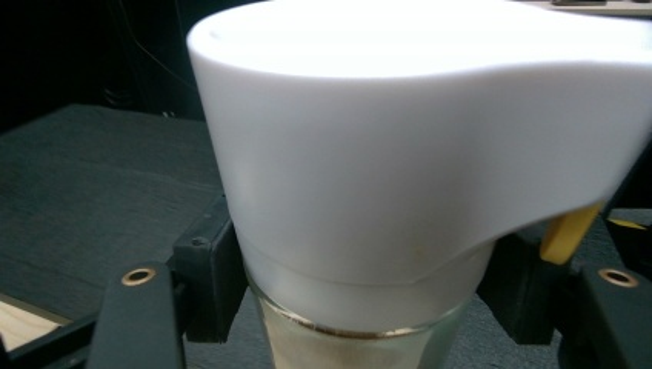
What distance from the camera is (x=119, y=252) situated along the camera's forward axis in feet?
1.598

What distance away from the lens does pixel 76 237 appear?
1.695 ft

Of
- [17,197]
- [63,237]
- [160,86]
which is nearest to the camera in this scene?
[63,237]

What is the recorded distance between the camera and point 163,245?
0.495 metres

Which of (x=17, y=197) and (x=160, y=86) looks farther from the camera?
(x=160, y=86)

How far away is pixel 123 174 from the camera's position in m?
0.658

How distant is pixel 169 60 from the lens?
152.5cm

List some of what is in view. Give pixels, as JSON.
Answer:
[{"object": "jar", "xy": [400, 185]}]

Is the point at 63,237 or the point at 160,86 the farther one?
the point at 160,86

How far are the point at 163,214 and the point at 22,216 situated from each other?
0.828ft

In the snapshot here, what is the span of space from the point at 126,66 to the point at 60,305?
1.426 metres

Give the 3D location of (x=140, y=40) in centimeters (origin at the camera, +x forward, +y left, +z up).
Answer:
(145.5, 81.0, 62.9)

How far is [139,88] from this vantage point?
1.589 m

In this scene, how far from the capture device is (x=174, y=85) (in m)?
1.599

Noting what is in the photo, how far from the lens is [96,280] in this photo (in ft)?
1.466

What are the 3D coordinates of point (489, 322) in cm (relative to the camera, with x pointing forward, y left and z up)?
(37.5, -18.5, -15.6)

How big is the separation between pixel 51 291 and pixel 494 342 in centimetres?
54.8

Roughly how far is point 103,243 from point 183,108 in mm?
1324
